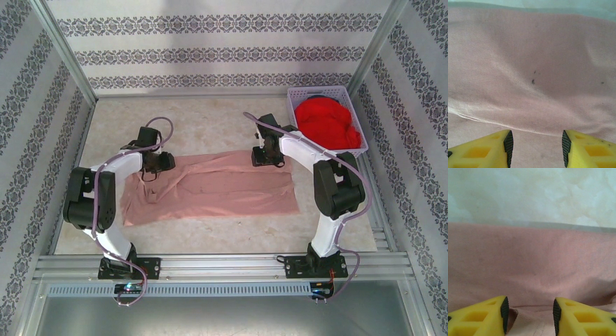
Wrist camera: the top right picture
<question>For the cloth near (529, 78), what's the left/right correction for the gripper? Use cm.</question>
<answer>left: 0.7 centimeters</answer>
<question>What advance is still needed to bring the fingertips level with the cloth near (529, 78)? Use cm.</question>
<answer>5.3 centimeters</answer>
